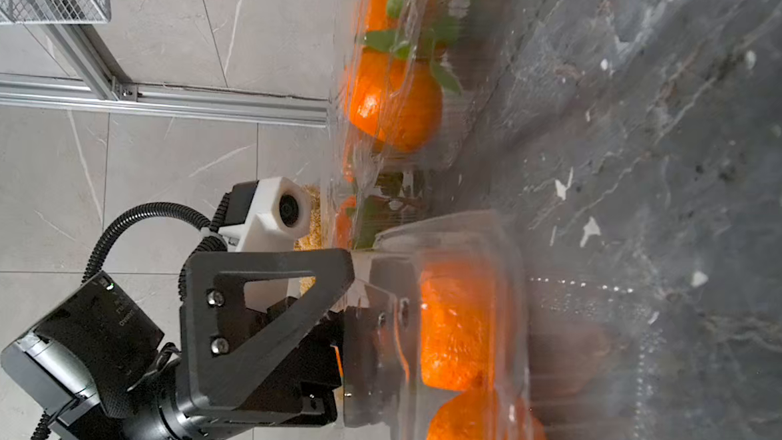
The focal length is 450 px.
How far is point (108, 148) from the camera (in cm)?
76.8
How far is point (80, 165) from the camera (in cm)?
76.0
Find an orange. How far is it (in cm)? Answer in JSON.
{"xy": [394, 93], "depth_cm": 20.9}
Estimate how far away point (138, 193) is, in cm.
76.8
